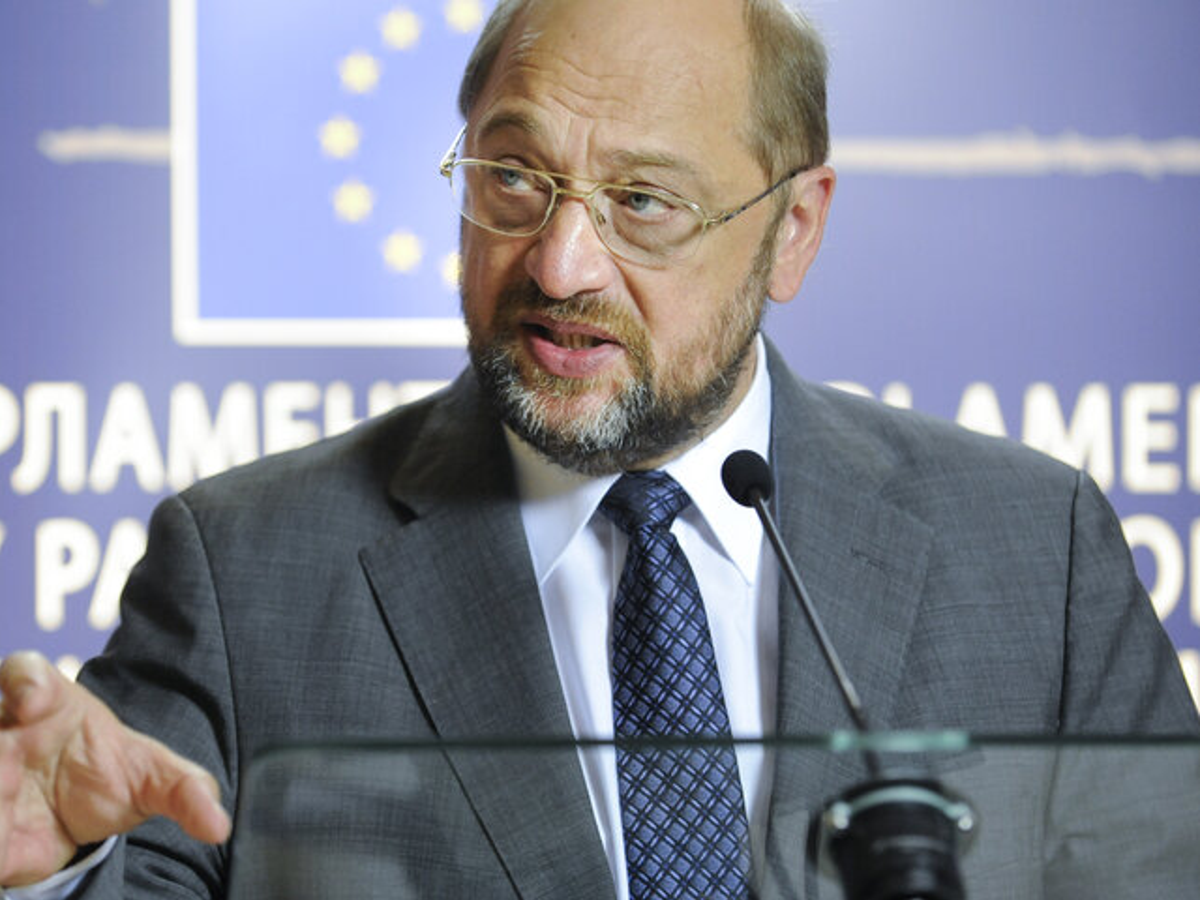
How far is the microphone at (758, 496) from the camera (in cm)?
305.5
